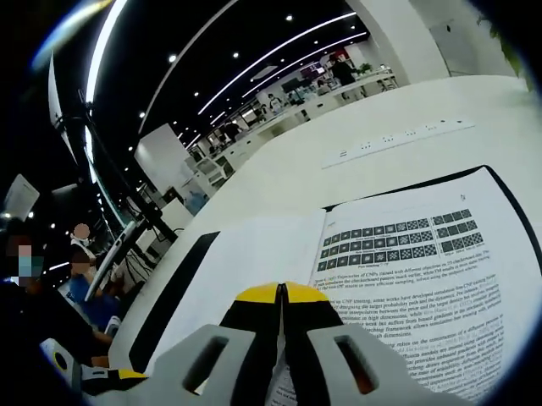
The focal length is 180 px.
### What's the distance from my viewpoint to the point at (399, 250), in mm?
Around 96 mm.

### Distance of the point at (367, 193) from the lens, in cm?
17.6 cm from the camera.

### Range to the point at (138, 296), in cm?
It's 31.8 cm away.

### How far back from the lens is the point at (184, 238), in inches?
I'd estimate 17.2 in.

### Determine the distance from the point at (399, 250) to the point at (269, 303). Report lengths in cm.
8.8 cm or so.

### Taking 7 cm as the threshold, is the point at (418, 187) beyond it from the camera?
Yes

